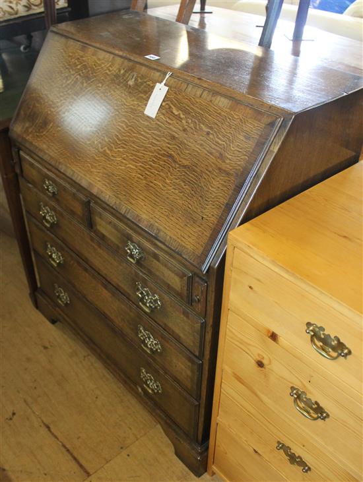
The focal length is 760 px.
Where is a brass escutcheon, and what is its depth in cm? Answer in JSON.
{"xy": [327, 343], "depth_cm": 151.1}
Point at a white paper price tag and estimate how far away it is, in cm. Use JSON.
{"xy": [157, 97], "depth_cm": 185.7}
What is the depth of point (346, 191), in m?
1.753
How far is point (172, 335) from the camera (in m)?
1.891
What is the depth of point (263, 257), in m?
1.549
